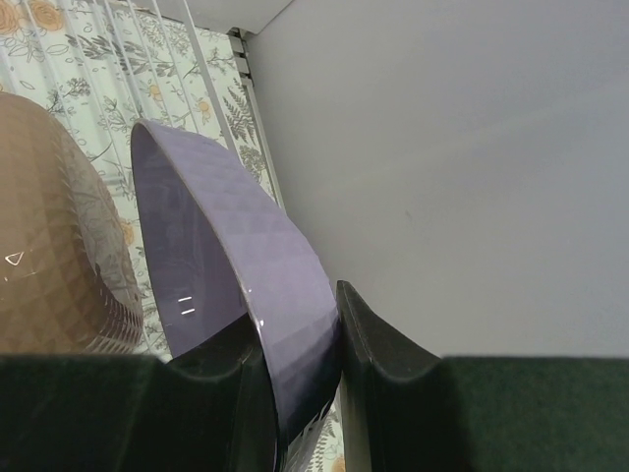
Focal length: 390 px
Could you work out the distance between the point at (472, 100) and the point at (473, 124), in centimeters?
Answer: 2.3 cm
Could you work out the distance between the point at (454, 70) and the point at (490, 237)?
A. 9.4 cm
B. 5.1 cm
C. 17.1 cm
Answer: C
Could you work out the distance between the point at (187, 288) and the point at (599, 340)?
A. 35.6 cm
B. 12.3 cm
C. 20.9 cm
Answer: A
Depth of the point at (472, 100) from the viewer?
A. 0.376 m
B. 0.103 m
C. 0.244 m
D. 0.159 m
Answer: A
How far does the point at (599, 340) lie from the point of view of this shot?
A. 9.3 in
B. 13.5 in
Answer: B
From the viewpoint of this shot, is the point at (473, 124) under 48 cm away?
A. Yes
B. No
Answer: A
